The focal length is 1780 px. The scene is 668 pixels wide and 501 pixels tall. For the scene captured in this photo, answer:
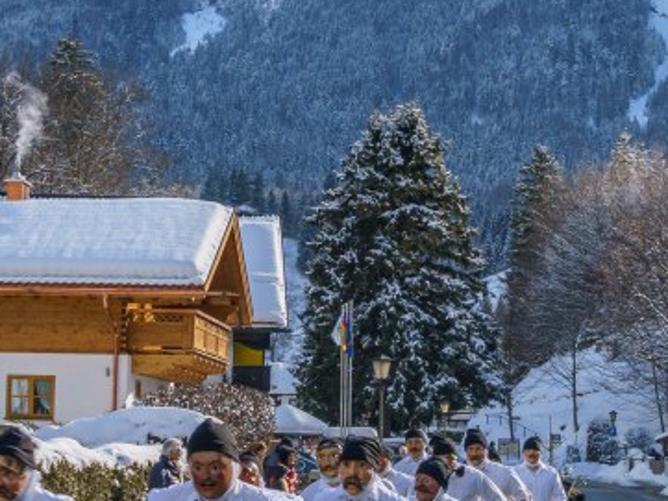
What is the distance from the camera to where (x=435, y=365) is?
61907 mm

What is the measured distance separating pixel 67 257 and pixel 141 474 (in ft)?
51.2

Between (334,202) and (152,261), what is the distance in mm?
23474

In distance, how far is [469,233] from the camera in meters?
68.0

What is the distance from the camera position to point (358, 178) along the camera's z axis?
208 feet

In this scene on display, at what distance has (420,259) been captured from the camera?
63.3m

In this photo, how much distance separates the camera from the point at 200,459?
7.35 metres

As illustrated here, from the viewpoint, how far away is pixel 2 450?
24.7 ft

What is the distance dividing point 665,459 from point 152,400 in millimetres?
34133

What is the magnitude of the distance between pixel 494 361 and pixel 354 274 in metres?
16.5

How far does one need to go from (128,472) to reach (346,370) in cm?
1872

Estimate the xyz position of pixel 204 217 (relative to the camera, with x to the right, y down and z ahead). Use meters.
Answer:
(-3.15, -0.80, 43.25)

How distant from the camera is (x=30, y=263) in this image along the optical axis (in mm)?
40569

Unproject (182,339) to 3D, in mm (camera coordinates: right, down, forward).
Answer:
(-3533, 2072, 41262)

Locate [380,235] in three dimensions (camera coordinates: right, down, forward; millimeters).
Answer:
(1632, -510, 62881)

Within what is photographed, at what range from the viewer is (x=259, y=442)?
71.8 feet

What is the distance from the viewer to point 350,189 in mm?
63307
